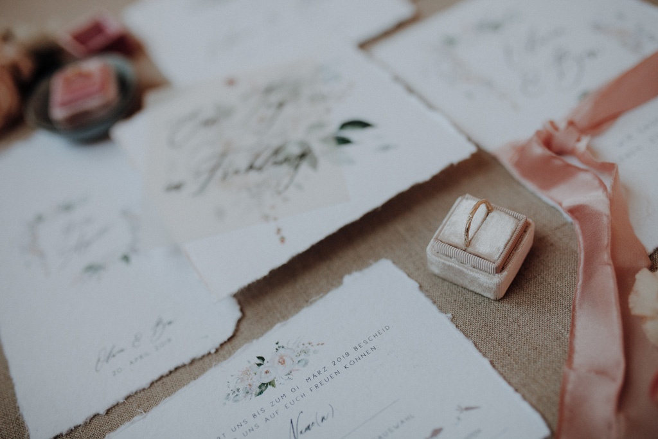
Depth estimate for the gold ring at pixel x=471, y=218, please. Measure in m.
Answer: 0.240 m
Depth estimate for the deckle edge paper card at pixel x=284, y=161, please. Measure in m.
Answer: 0.313 m
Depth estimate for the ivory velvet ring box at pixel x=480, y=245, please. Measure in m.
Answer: 0.239 m
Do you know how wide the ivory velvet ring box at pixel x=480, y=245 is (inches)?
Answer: 1.8 in
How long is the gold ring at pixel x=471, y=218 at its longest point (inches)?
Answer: 0.8 in
